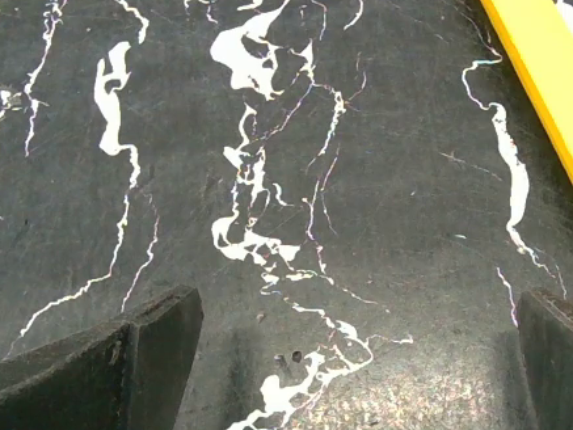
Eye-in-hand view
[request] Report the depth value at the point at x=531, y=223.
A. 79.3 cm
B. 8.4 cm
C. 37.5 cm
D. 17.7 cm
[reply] D. 17.7 cm
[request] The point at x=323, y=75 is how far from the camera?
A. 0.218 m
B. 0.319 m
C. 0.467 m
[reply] A. 0.218 m
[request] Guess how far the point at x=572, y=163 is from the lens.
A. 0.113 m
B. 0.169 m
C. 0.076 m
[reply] B. 0.169 m
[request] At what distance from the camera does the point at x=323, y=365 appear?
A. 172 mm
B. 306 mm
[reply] A. 172 mm
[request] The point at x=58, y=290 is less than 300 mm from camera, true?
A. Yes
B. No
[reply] A. Yes
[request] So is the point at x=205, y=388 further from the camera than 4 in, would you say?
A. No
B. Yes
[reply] B. Yes
